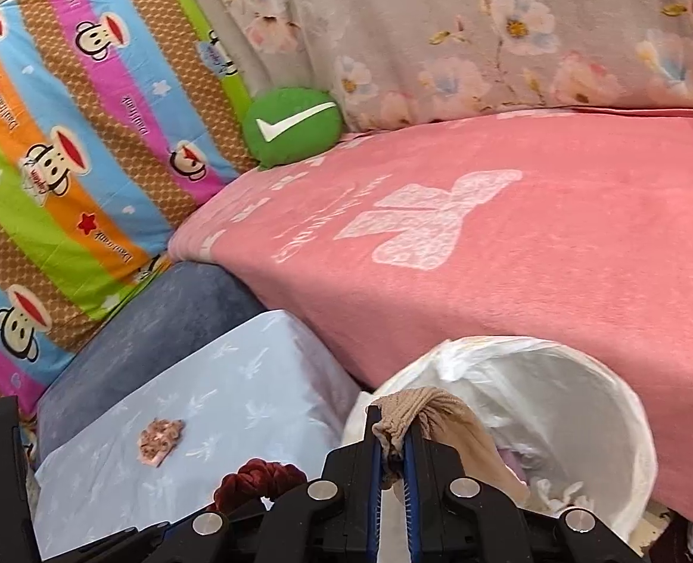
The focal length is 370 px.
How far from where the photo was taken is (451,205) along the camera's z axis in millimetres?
511

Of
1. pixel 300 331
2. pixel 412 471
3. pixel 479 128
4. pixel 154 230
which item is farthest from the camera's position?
pixel 154 230

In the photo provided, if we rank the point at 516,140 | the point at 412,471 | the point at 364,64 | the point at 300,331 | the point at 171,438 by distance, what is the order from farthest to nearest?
the point at 364,64, the point at 516,140, the point at 300,331, the point at 171,438, the point at 412,471

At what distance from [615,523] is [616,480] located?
0.090 meters

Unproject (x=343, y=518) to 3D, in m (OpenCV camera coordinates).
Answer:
(-0.002, 0.051, 0.069)

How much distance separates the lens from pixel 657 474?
0.747 ft

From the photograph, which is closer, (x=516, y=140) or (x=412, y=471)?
(x=412, y=471)

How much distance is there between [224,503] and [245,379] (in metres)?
0.295

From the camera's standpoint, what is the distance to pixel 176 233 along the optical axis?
3.683 ft

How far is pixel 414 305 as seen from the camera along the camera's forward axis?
1.292ft

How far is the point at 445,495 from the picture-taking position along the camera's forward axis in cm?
7.0

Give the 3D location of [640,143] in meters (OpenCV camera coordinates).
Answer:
(0.480, -0.258, 0.446)

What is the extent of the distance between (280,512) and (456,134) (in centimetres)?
86.6

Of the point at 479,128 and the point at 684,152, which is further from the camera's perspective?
the point at 479,128

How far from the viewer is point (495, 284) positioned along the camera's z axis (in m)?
0.345

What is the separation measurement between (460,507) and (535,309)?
0.272 metres

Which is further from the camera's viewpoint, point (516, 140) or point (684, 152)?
point (516, 140)

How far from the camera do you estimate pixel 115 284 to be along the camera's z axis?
3.259ft

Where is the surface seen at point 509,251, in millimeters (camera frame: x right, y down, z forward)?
(177, -37, 378)

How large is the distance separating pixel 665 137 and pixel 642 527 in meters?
0.632

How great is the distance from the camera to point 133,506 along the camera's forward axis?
0.346m

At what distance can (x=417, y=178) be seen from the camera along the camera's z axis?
2.129 ft

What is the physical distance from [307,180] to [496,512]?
0.924 metres
